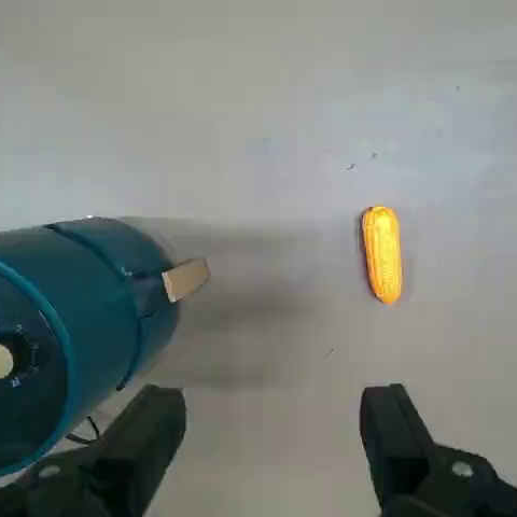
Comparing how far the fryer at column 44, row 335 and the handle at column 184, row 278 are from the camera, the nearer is the fryer.
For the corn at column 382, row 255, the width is 5 centimetres.
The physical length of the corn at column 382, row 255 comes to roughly 13 centimetres.
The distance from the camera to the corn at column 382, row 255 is 55 centimetres.
